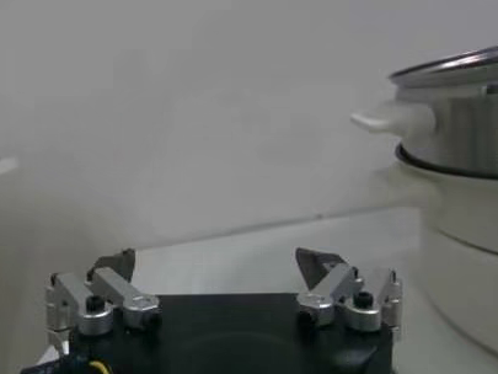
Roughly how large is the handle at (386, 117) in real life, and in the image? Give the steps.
Physical span ≈ 6.8 cm
Endpoints: (353, 114), (435, 123)
Span in pixels = √((435 - 353)² + (123 - 114)²) = 82 px
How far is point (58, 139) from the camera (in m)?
0.707
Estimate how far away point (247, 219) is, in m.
0.683
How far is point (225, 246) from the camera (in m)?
0.632
